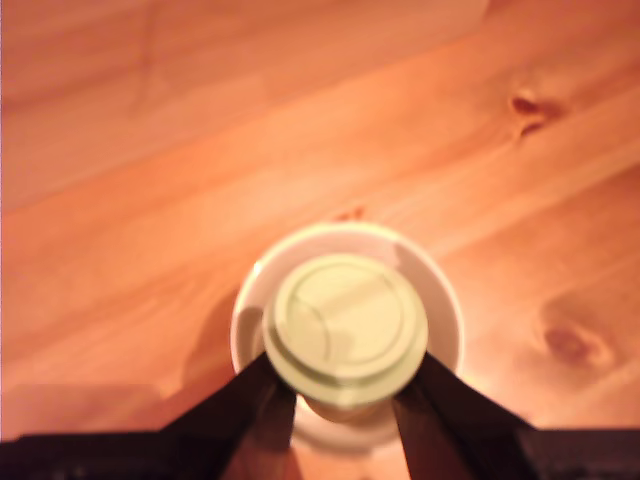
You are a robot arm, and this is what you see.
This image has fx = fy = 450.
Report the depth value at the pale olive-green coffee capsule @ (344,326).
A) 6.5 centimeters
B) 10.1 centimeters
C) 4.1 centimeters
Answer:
B
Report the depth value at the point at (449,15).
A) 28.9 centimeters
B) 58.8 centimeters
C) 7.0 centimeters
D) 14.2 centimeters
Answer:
A
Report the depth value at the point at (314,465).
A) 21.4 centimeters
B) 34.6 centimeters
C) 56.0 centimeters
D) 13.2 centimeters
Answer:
A
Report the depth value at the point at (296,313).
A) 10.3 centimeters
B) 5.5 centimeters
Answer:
A
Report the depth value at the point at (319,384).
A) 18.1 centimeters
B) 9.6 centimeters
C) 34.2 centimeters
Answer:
B
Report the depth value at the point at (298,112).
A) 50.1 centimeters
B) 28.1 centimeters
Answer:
B
